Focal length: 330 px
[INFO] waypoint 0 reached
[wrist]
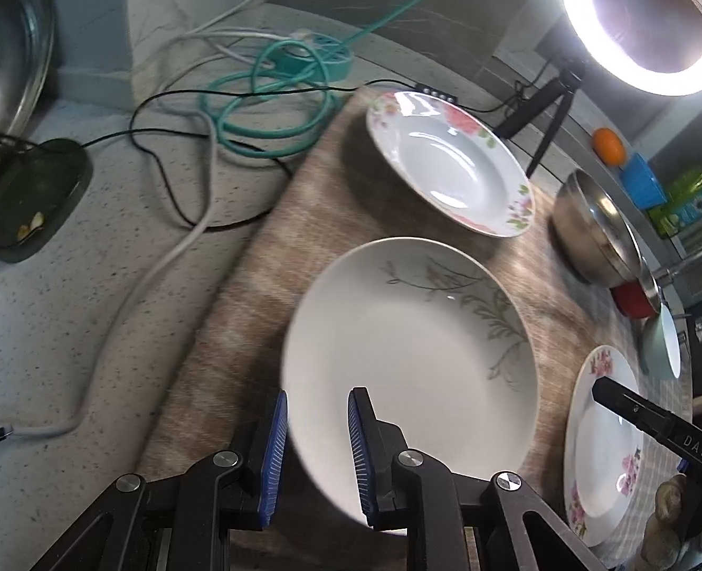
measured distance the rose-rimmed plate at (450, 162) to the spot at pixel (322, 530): 33 centimeters
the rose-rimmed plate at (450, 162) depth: 30 centimeters
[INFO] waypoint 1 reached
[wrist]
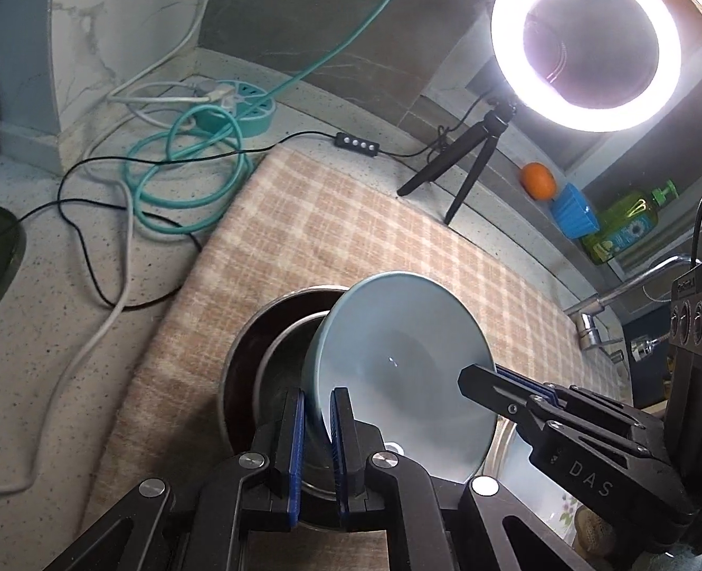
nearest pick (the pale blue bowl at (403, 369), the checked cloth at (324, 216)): The pale blue bowl
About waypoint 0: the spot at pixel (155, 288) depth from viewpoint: 20 centimeters
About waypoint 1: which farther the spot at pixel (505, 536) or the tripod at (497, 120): The tripod at (497, 120)
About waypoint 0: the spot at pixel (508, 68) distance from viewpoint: 37 centimeters
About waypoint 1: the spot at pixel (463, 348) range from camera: 18 centimeters
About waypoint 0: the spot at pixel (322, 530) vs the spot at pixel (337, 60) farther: The spot at pixel (337, 60)
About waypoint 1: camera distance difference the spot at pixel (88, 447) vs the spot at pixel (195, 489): 9 centimeters
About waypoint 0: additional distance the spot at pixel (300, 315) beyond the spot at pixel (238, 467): 9 centimeters
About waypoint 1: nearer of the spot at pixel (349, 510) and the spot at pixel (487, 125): The spot at pixel (349, 510)
